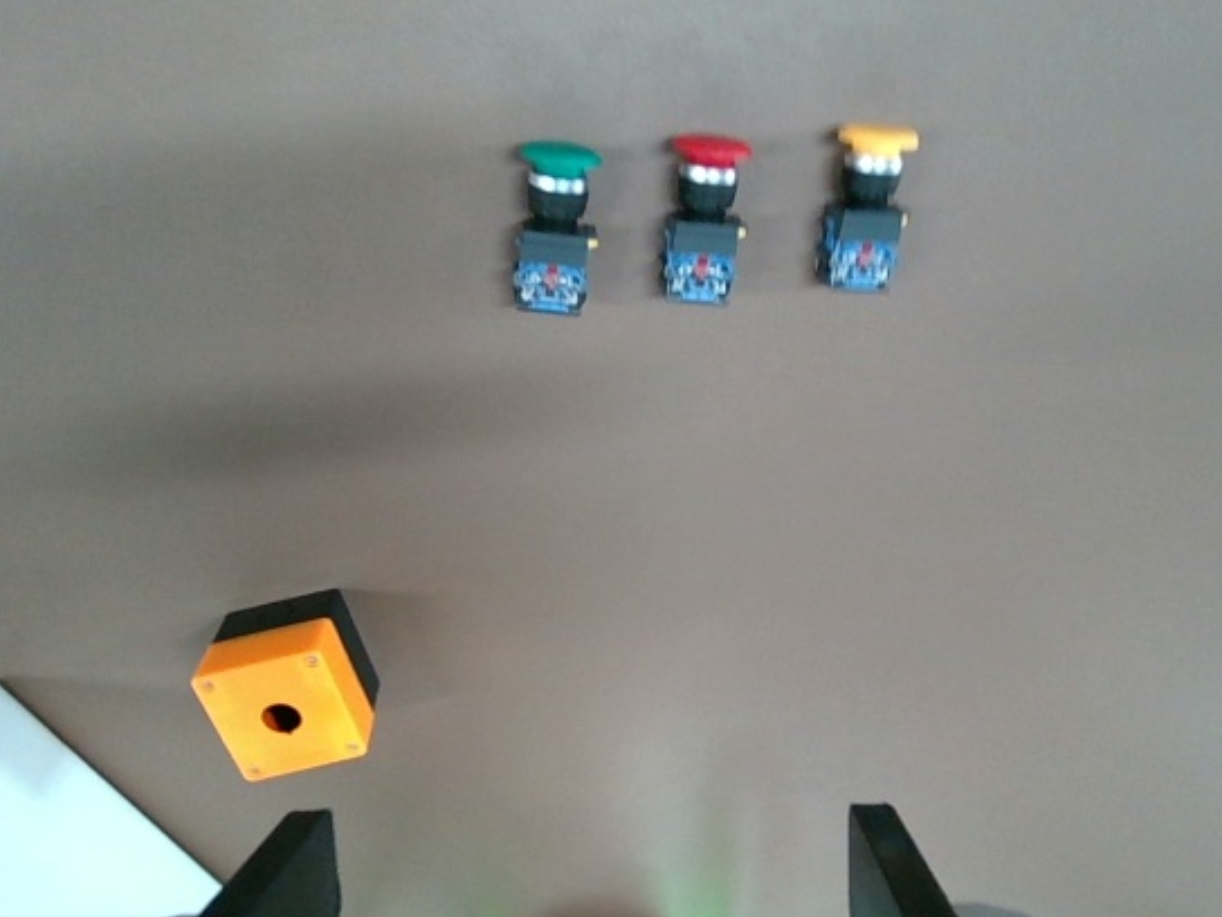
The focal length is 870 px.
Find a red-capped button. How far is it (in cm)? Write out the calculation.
Location: (713, 151)
Edges: (677, 151), (751, 151)
Apparent span = 751 − 677 = 74 px
True span ≈ 3.5 cm
Distance = focal length × true span ÷ apparent span = 870 × 3.5 ÷ 74 = 41.1 cm
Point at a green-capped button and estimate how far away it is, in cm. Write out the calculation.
Location: (551, 158)
Edges: (521, 152), (598, 165)
Apparent span = √((598 − 521)² + (165 − 152)²) = 78 px
True span ≈ 3.7 cm
Distance = focal length × true span ÷ apparent span = 870 × 3.7 ÷ 78 = 41.3 cm
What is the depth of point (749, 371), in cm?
49.0
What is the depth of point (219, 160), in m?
0.407
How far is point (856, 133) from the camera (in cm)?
41.9
